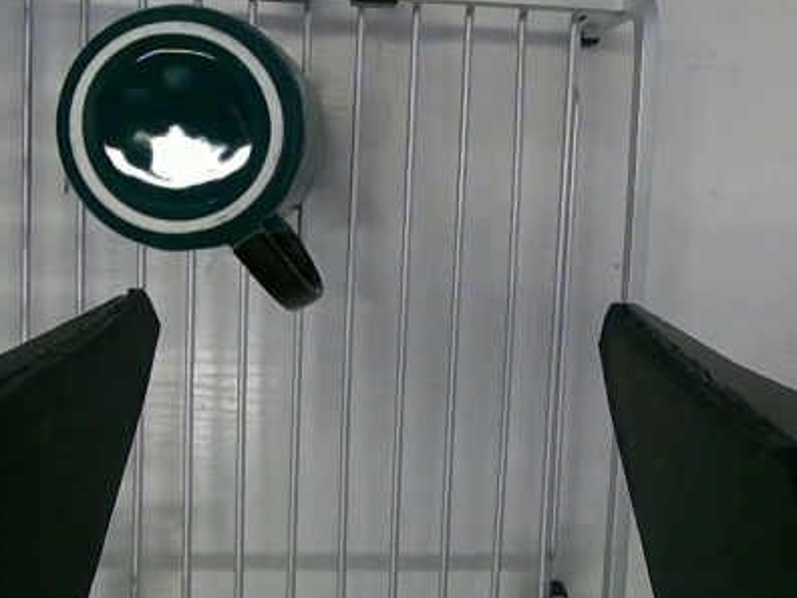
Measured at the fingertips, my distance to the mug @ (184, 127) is 13.6 centimetres.
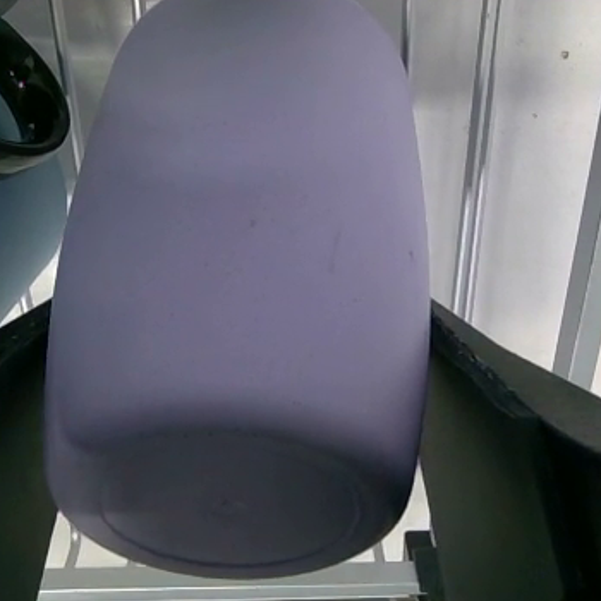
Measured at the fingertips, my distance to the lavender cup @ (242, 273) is 5.6 centimetres.
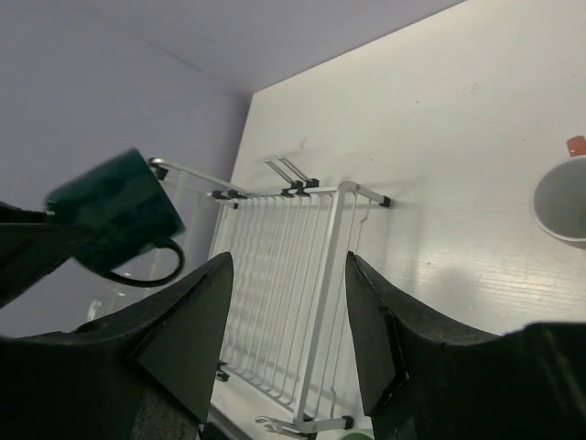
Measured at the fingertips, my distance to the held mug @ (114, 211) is 19.0 centimetres.
